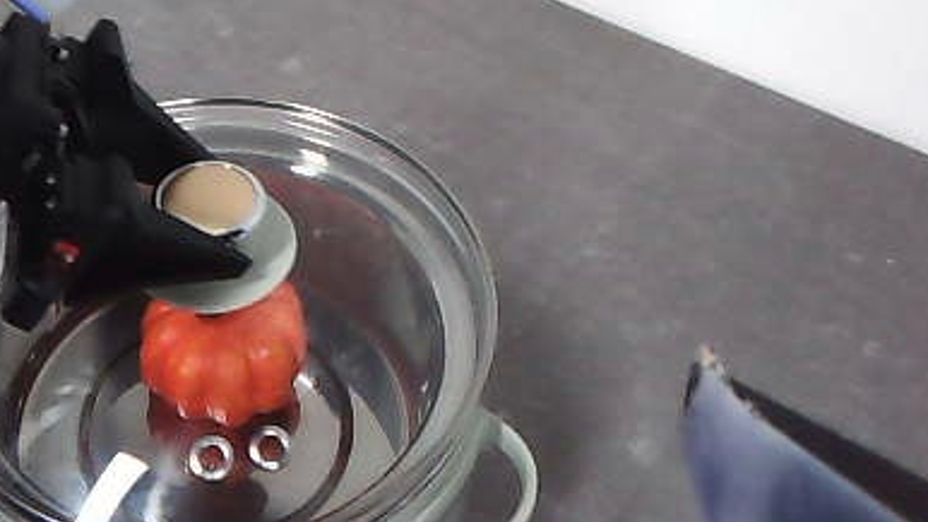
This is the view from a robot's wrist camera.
If the camera swivels sideways, in which direction, right or left, does the orange pumpkin get centred before it is lost?
a. right
b. left

b. left

Trimming one side off the image so that the orange pumpkin stays in, which side goes, the left or right?
a. left
b. right

b. right

